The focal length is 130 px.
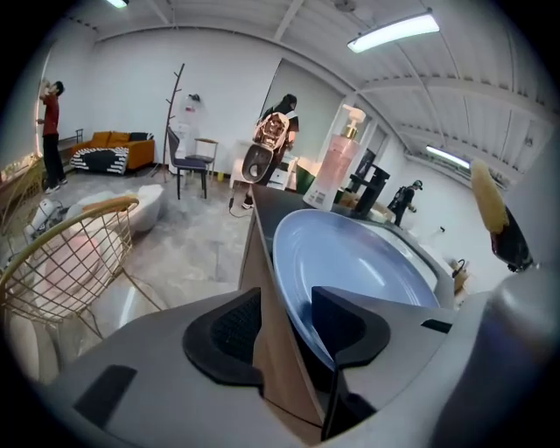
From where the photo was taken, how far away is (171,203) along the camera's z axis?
125.9 cm

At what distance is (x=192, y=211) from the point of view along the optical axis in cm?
129.2

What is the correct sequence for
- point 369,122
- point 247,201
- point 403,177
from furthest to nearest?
1. point 403,177
2. point 369,122
3. point 247,201

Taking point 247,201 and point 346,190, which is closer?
point 247,201

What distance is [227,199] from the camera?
1744 millimetres

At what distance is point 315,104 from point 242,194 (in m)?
2.398

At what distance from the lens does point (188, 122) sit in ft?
5.153

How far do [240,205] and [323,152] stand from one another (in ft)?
7.566

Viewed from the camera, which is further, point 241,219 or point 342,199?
point 342,199

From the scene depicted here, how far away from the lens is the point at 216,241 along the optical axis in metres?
1.085

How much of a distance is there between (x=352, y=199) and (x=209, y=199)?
277.9 centimetres

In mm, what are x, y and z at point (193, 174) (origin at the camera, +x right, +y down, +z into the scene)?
(-1640, -880, 2062)

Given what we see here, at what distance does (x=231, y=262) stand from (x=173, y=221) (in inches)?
29.10

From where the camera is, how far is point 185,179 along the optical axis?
1.781 m

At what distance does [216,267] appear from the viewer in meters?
0.891

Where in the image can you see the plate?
(358,262)

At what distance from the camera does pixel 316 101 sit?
2.133m

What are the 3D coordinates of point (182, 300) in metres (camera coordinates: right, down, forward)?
(-0.604, 0.461, 0.607)
